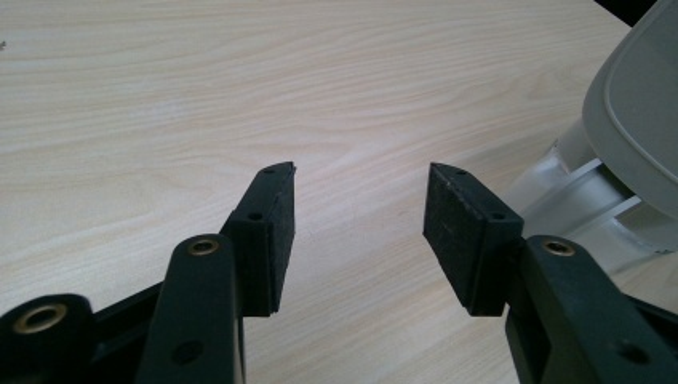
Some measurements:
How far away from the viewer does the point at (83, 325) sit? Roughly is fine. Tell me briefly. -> Estimated at 0.06 m.
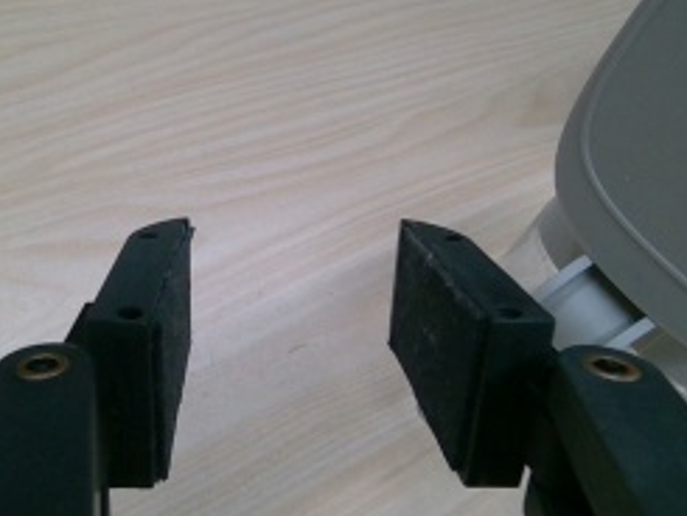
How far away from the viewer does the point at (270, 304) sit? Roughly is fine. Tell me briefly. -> Estimated at 0.23 m.
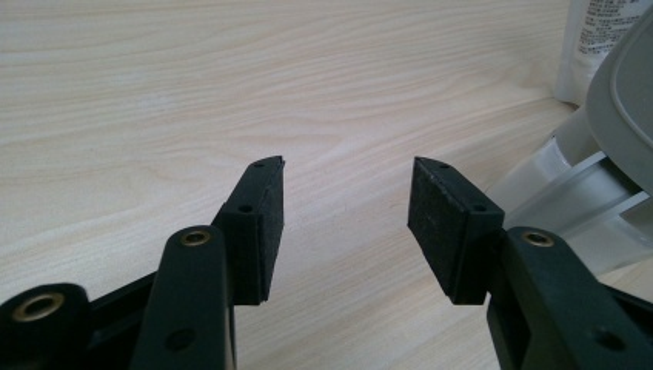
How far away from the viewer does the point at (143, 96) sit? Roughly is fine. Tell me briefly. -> Estimated at 0.21 m.
